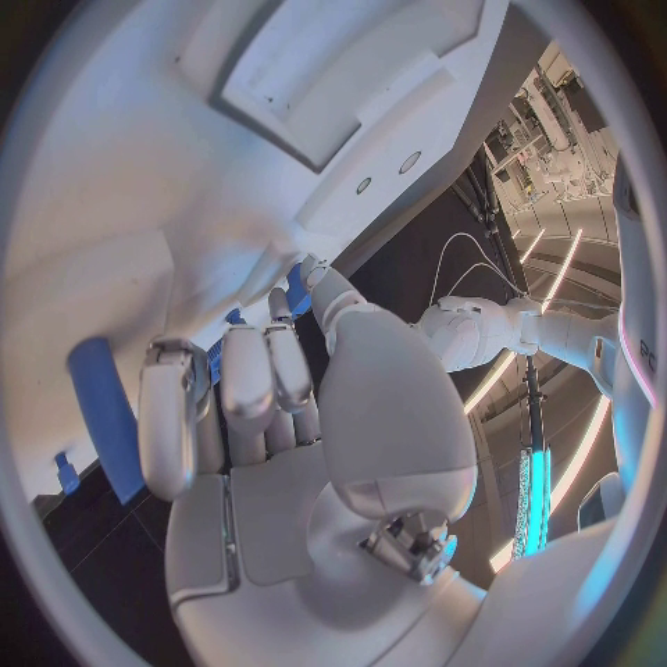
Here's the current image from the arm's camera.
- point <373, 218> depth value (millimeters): 219
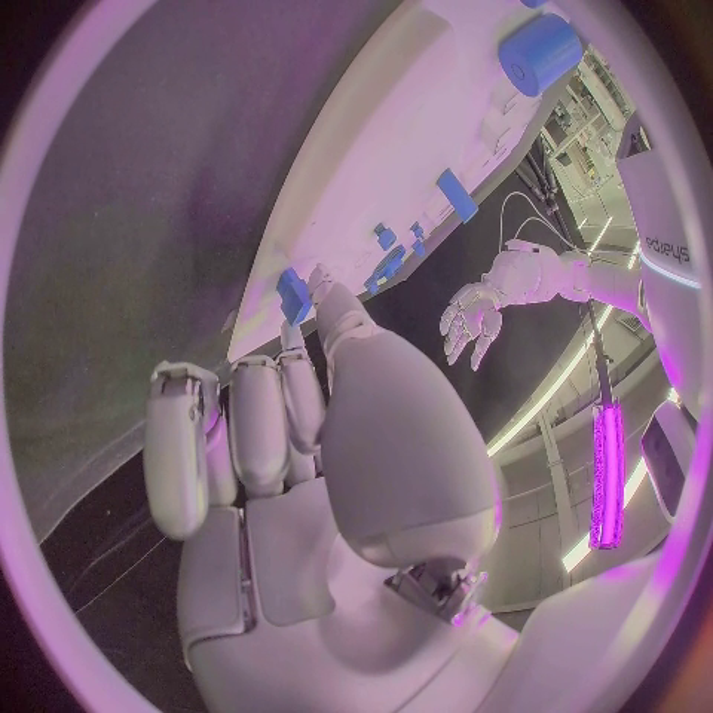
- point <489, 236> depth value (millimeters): 617
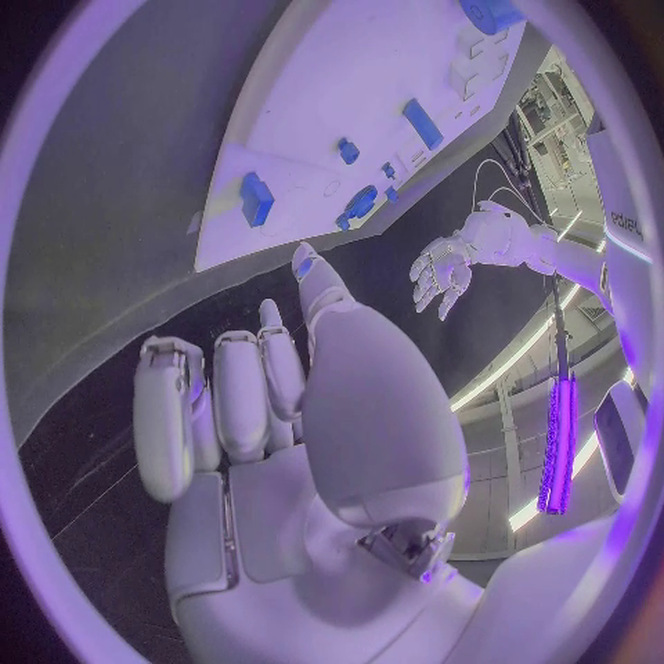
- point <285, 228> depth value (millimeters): 216
